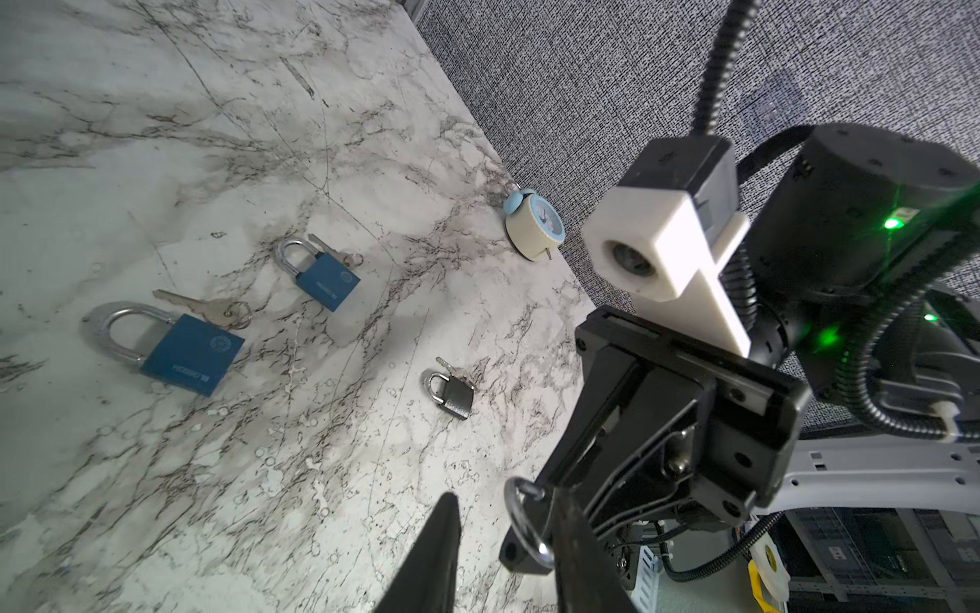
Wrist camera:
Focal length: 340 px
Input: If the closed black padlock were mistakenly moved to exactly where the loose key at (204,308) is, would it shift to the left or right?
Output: left
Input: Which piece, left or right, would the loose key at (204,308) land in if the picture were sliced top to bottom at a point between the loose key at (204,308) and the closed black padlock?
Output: left
